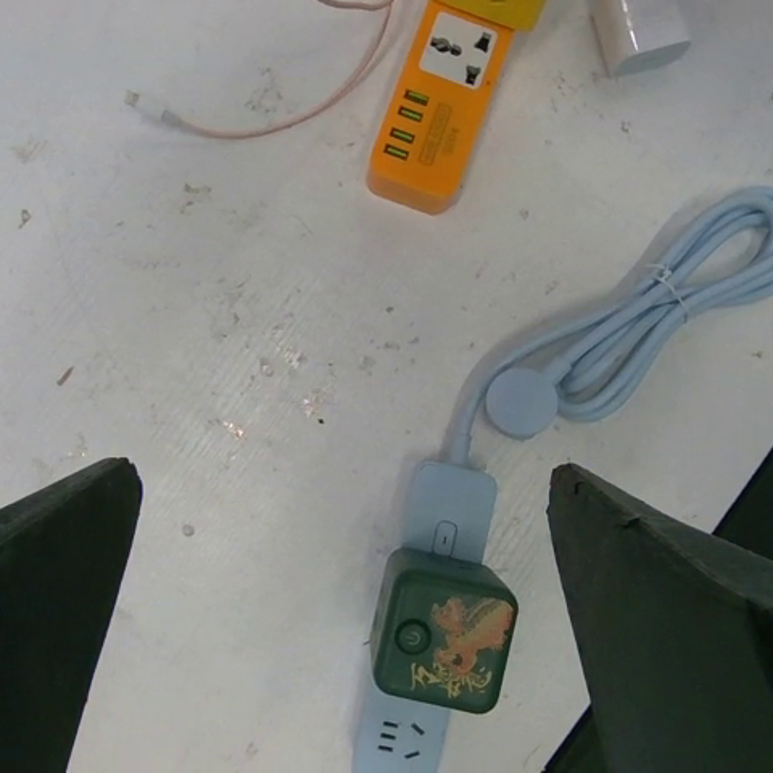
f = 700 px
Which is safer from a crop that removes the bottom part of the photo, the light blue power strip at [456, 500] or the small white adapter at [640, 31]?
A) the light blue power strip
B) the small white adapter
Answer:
B
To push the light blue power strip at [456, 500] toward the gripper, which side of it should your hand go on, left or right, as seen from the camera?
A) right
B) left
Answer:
A
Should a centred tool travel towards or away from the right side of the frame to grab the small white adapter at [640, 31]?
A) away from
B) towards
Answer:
B
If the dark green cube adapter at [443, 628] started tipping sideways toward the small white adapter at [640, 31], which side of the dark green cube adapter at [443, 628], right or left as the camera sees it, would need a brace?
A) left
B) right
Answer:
B
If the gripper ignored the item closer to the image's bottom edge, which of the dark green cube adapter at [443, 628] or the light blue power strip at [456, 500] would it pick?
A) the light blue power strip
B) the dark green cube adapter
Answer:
A
